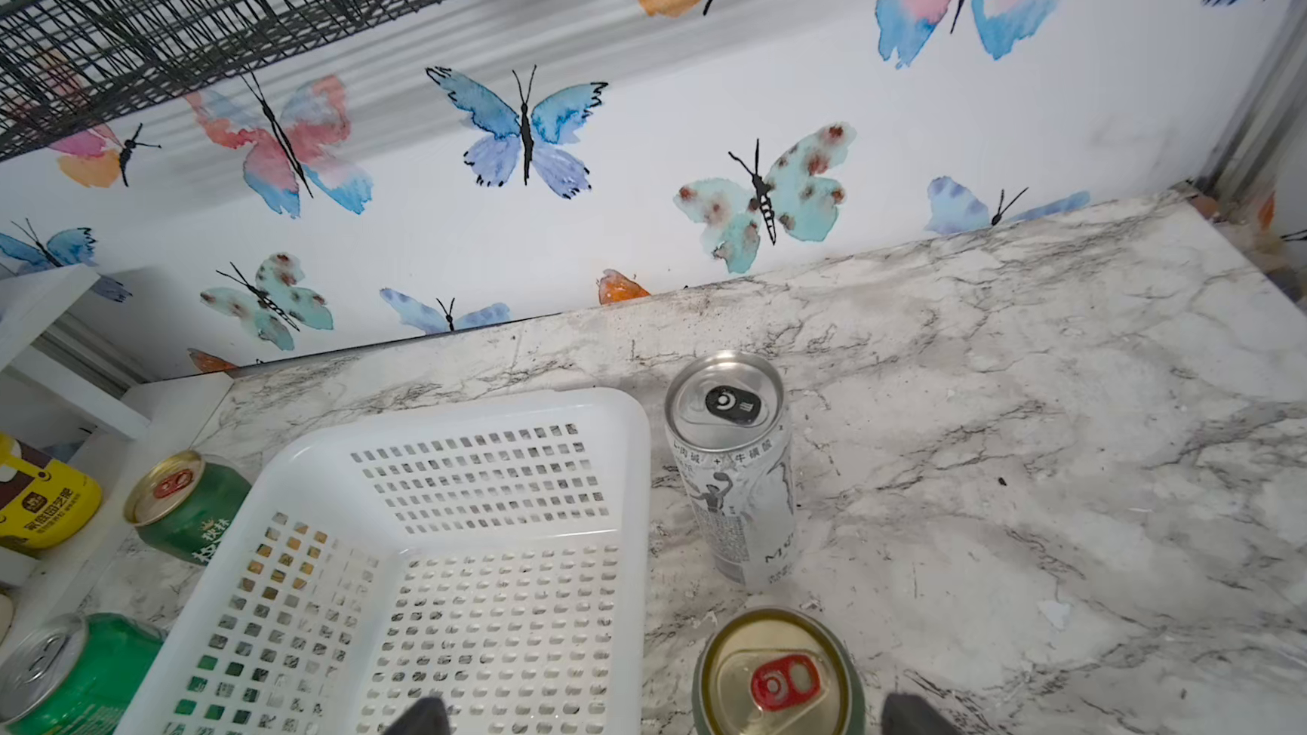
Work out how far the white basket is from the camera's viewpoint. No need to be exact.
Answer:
About 39 cm from the camera.
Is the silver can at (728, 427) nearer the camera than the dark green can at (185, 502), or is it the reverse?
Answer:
The silver can is nearer.
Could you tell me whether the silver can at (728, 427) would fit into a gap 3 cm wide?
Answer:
no
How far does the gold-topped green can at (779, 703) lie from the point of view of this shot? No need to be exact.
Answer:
About 18 cm from the camera.
